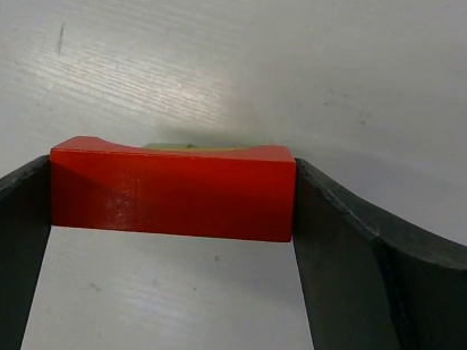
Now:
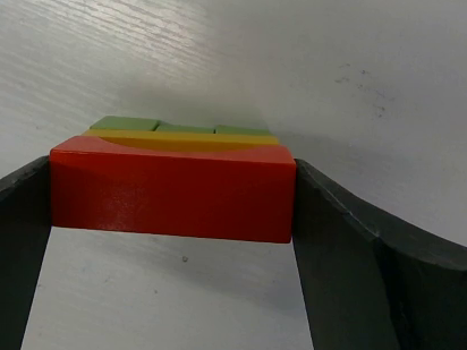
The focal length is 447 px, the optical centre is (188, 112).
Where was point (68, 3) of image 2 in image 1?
[117, 60]
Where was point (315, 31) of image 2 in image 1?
[304, 67]
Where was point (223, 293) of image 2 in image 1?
[251, 287]
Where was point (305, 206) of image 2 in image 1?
on the gripper
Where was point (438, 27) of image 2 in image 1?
[398, 58]
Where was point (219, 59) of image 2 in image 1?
[233, 94]
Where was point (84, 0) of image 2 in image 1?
[129, 57]
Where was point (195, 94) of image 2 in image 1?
[216, 122]
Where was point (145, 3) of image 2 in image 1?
[175, 56]
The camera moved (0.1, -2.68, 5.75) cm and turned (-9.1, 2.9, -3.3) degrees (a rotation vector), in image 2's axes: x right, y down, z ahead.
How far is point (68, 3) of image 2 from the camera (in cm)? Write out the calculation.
Match in image 1: (117, 60)
Lens distortion: small
Corrected for the turn = (117, 60) rotated by (9.1, -2.9, 3.3) degrees = (96, -20)
Parallax in x = 96 − 68 = 28 px
Pixels from centre = 96 − 188 = -92 px
Depth = (focal length × move right − pixels from centre × move ahead) / parallax = (447 × 0.1 − (-92) × 5.75) / 28 = (44.7 − (-529)) / 28 = 573.7 / 28 = 20.5 cm
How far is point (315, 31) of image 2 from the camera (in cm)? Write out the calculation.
Match in image 1: (304, 67)
Lens distortion: small
Corrected for the turn = (304, 67) rotated by (9.1, -2.9, 3.3) degrees = (287, 1)
Parallax in y = 1 − 31 = -30 px
Pixels from centre = 1 − 112 = -111 px
Depth = (focal length × move down − pixels from centre × move ahead) / parallax = (447 × (-2.68) − (-111) × 5.75) / (-30) = (-1197.96 − (-638.25)) / (-30) = -559.71 / (-30) = 18.7 cm
